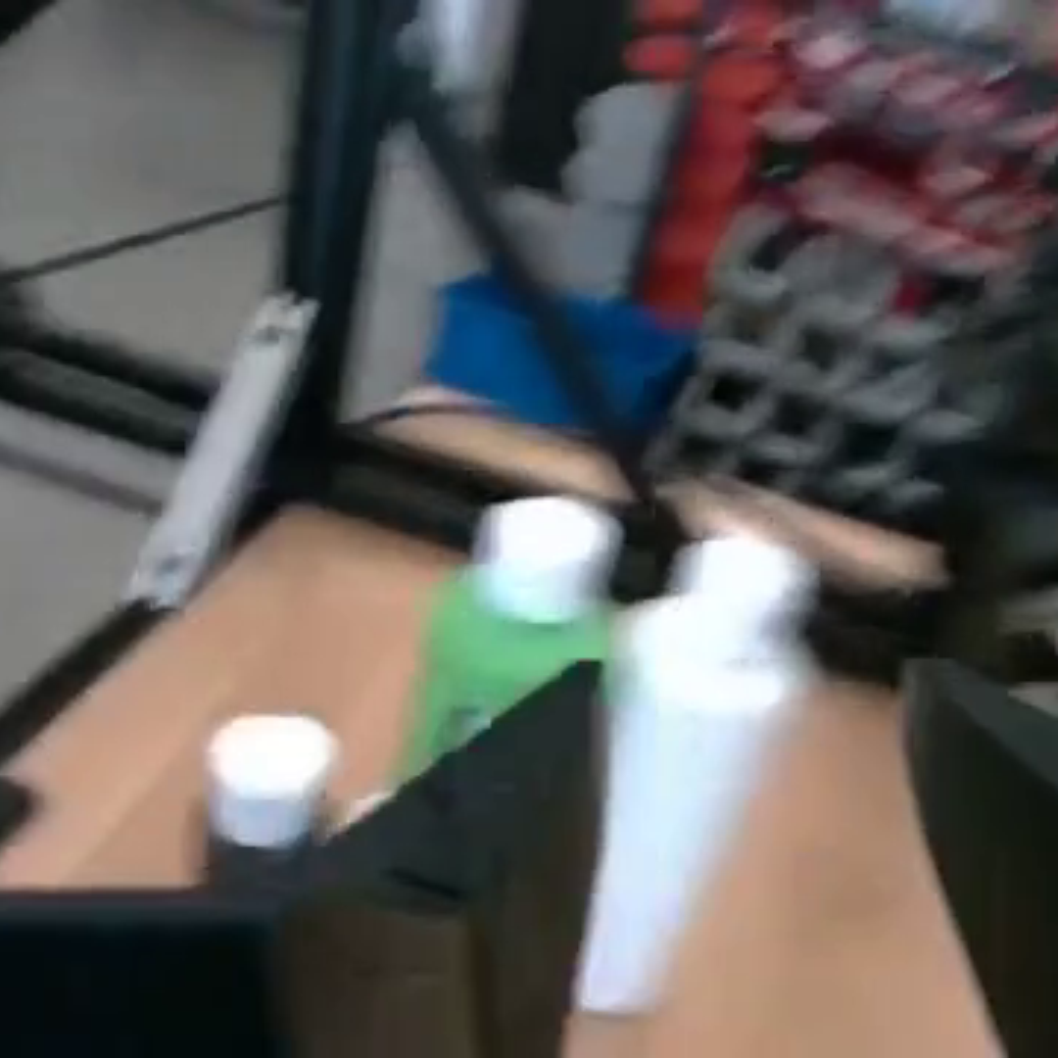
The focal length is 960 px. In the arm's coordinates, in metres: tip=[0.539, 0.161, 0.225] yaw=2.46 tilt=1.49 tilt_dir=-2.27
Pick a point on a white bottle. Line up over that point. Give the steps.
White bottle: at (709, 674)
Where the gripper would land: below the image
Error right in the image ≈ 0.020 m
Error up in the image ≈ 0.115 m
Image right, in the arm's axes = (cos(yaw), sin(yaw)) = (cos(2.46), sin(2.46)) = (-0.777, 0.630)
Image up, in the arm's axes = (-sin(yaw), cos(yaw)) = (-0.630, -0.777)
Move = error right × image right + error up × image up = 0.020 × (-0.777, 0.630) + 0.115 × (-0.630, -0.777) = (-0.088, -0.077) m
Target = tip + move = (0.539, 0.161) + (-0.088, -0.077) = (0.451, 0.084) m
Length of the move = √((-0.088)² + (-0.077)²) = 0.117 m
Lined up to begin with (within 0.02 m)? 0.117 ≥ 0.02, so no
